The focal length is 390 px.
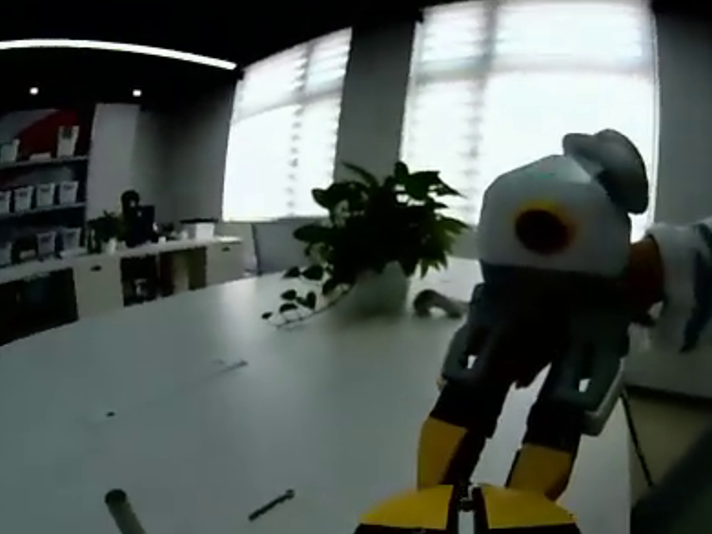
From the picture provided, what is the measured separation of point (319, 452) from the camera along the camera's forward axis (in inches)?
14.63

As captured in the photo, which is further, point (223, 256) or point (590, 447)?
point (223, 256)

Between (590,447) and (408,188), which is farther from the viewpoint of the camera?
(408,188)

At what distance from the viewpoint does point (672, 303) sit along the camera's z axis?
0.188 meters

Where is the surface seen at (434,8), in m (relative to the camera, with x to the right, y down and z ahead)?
(0.468, -2.137, 2.607)

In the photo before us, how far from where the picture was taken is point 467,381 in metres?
0.166

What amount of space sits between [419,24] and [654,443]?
3316mm

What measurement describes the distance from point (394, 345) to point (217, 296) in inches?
25.19

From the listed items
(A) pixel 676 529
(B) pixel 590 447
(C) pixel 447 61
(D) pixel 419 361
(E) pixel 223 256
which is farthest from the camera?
(E) pixel 223 256

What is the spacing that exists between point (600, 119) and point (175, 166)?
5.118 metres

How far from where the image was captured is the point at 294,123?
3588 millimetres

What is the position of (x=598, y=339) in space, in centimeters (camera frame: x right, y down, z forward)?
(11.1, 3.2, 15.0)

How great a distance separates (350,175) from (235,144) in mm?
1881

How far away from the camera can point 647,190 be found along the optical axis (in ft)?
0.474

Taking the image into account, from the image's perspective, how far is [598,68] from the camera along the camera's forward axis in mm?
1929

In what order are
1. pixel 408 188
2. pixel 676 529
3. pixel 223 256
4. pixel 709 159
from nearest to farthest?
pixel 676 529, pixel 408 188, pixel 709 159, pixel 223 256

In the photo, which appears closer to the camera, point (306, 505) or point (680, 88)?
point (306, 505)

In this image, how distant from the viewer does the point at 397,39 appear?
108.80 inches

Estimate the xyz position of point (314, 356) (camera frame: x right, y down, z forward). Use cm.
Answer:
(-7.5, 14.9, 64.9)

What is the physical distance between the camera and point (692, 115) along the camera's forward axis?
1522 mm

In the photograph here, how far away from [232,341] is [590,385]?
0.683m

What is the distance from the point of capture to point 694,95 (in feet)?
4.898

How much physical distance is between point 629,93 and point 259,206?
3433 millimetres
